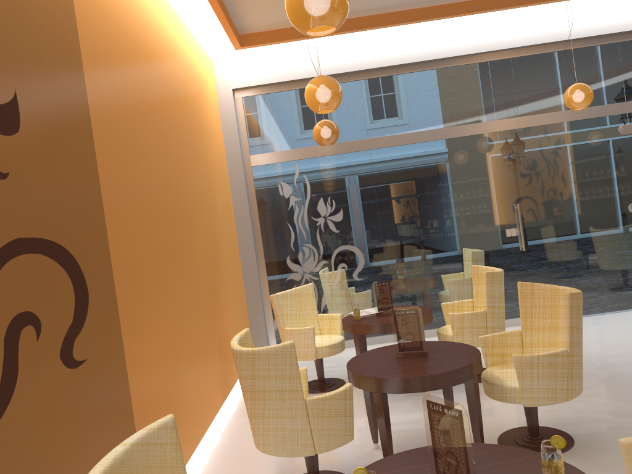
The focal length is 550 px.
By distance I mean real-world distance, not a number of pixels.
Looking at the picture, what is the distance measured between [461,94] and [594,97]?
66.0 inches

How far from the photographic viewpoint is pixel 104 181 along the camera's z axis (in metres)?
3.07

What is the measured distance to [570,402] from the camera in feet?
13.9

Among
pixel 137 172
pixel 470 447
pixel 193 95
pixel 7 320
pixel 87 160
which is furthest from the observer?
pixel 193 95

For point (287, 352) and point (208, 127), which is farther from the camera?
point (208, 127)

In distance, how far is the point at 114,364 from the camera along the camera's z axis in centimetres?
287

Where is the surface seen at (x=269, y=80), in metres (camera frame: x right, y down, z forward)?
(-0.59, -1.99, 6.96)

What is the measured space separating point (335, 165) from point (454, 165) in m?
1.52

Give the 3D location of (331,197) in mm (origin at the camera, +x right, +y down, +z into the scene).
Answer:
(203, -513, 7056)

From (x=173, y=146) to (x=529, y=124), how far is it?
4.62 meters

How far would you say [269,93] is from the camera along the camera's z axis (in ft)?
23.1

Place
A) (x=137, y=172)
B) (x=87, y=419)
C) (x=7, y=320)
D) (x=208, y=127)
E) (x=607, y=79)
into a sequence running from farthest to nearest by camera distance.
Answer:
(x=607, y=79) → (x=208, y=127) → (x=137, y=172) → (x=87, y=419) → (x=7, y=320)

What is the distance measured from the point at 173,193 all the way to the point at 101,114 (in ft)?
4.24

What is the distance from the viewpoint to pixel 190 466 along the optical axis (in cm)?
402

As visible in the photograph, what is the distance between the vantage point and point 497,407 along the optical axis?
4.34 meters

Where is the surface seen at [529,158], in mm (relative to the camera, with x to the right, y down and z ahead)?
(2724, -995, 6972)

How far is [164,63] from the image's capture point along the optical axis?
466 cm

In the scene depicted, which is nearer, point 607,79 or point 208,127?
point 208,127

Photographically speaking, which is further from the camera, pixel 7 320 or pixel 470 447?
pixel 7 320

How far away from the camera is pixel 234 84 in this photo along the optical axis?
275 inches

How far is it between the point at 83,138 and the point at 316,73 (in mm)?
4525

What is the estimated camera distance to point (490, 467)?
1.96 m

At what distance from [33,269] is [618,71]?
7177 mm
